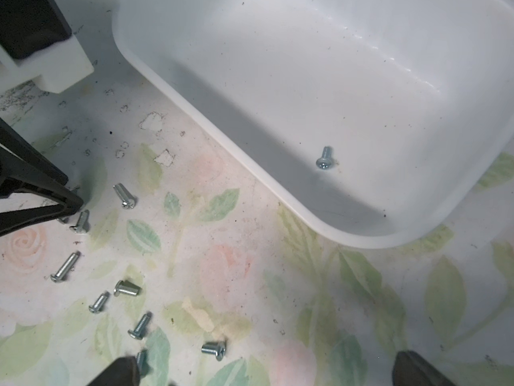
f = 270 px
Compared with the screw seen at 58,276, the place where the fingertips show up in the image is lower.
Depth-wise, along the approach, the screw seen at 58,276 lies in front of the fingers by 0.106 m.
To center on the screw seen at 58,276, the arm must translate left.
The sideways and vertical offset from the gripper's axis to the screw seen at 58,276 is 0.159 m left and 0.053 m down.
